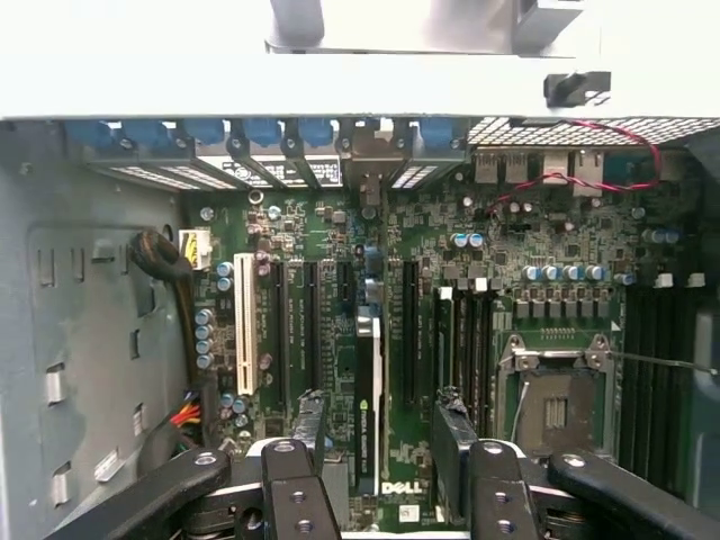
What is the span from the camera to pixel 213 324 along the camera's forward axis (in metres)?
0.278

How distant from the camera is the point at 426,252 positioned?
0.278 meters

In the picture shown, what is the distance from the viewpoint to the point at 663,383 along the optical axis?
0.936ft

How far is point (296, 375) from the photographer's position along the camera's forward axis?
0.927 ft

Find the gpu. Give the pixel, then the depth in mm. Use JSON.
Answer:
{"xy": [368, 412], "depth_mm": 211}

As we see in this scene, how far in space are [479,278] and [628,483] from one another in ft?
0.593

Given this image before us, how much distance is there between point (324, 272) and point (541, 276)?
0.450 ft

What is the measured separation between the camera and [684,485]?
0.288 meters

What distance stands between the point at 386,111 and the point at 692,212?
0.840 ft

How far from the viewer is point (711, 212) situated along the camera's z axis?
0.270m

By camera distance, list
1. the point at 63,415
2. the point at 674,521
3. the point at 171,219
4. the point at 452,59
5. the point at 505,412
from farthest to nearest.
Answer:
the point at 505,412, the point at 171,219, the point at 63,415, the point at 452,59, the point at 674,521

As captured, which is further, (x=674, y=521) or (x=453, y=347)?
(x=453, y=347)

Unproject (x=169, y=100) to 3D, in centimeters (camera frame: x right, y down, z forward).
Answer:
(-5.3, -4.9, 12.3)

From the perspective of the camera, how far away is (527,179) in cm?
26.0

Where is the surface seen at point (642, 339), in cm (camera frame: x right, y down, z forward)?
(18.3, 4.1, 28.3)

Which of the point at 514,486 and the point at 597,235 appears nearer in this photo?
the point at 514,486

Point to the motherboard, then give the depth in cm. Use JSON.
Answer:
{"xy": [516, 253], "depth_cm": 27.9}

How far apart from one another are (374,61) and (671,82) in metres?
0.085

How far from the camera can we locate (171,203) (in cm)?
26.2
